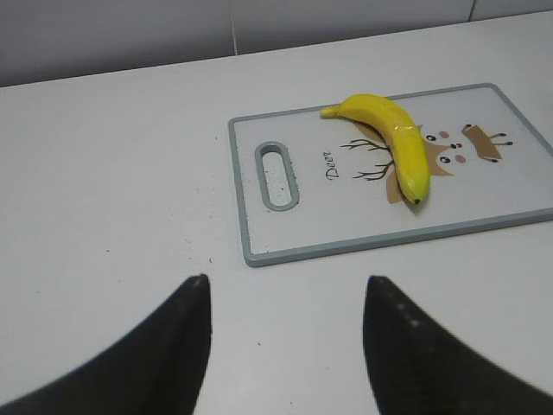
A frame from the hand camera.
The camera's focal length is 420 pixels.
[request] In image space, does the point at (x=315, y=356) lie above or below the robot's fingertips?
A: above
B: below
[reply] B
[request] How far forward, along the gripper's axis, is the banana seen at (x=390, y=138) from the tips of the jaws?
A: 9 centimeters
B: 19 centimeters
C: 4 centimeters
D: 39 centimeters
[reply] D
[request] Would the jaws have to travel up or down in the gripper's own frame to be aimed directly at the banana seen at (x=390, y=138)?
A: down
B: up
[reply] A
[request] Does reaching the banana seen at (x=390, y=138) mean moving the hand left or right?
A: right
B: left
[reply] A
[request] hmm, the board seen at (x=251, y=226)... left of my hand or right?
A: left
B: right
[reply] A
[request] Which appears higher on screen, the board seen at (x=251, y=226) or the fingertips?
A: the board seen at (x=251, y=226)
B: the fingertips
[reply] A
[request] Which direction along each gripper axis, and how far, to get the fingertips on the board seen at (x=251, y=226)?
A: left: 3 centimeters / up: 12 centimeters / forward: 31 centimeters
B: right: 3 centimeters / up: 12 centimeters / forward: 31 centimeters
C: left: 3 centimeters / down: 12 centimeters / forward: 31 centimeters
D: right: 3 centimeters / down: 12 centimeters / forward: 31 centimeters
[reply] C
